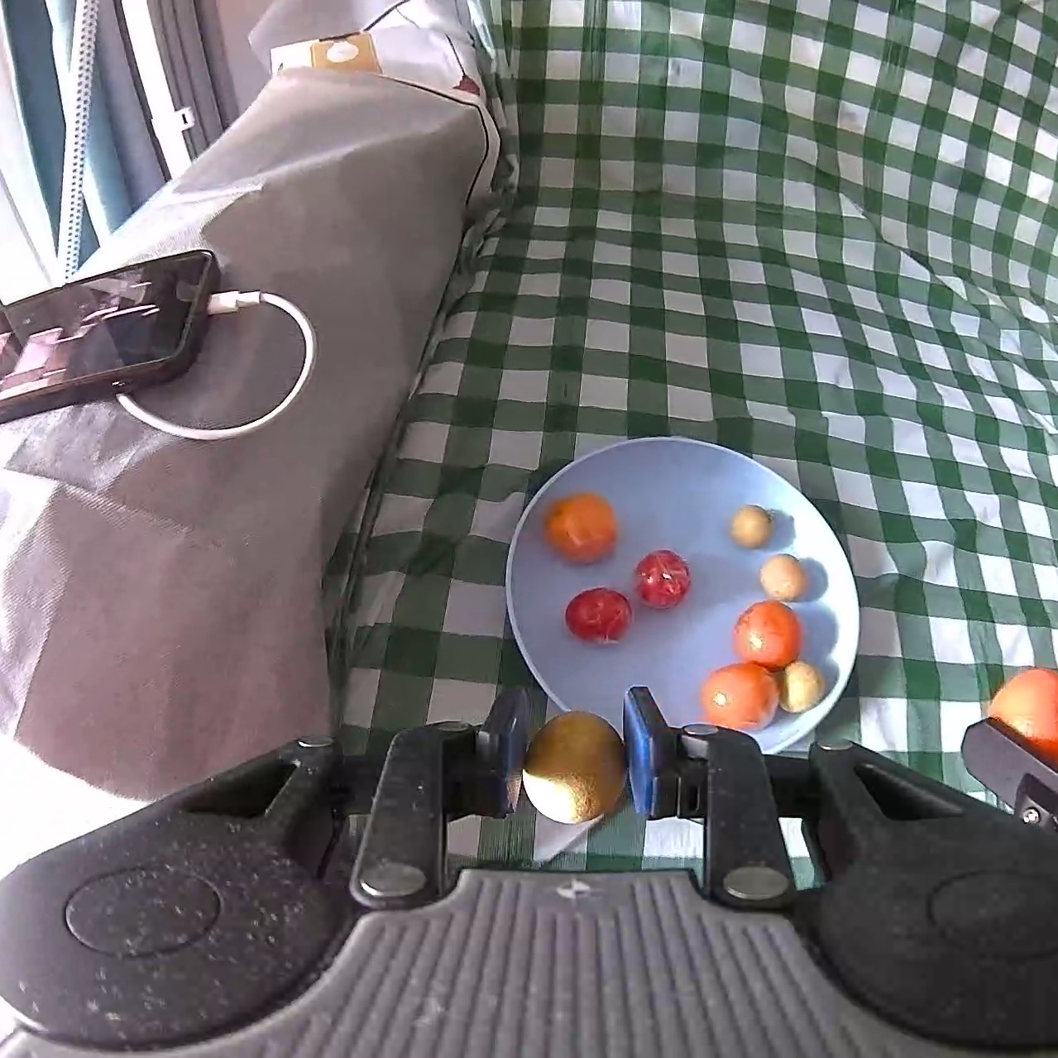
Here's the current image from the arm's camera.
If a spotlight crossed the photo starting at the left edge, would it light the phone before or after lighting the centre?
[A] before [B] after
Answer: A
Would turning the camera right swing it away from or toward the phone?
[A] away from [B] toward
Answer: A
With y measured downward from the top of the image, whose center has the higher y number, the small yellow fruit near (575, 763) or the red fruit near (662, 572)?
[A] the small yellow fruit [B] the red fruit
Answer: A
